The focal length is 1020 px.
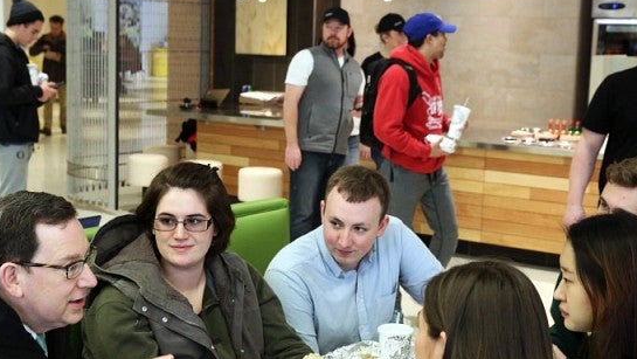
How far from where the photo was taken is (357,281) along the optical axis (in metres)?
3.41

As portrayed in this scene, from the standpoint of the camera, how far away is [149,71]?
9.69 m

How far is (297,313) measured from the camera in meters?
3.27

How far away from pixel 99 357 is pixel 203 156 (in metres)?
6.80

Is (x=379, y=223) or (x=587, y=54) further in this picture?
(x=587, y=54)

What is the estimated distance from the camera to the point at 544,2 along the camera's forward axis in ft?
30.9

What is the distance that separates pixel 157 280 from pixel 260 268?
1.41 m

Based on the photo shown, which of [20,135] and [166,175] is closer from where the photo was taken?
[166,175]

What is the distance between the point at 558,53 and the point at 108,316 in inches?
294

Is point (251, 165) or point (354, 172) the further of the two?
point (251, 165)

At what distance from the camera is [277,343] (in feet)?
9.96

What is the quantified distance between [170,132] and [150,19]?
1.27 metres

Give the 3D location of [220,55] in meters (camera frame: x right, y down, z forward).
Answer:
(-1.10, -1.38, 11.37)

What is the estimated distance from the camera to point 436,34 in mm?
5770

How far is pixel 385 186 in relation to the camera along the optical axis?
3.44 metres

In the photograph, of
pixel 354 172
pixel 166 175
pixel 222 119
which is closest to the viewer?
pixel 166 175

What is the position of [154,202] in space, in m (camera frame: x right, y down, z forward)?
(-0.47, 0.07, 2.89)

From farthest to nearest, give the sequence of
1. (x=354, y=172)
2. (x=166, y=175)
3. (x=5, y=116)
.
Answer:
(x=5, y=116)
(x=354, y=172)
(x=166, y=175)

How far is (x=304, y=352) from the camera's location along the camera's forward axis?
3029mm

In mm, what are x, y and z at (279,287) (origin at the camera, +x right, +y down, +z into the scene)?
(-126, 350, 3298)

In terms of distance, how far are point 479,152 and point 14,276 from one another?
544 cm

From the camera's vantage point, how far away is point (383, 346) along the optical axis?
2748 millimetres

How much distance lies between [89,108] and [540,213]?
4215mm
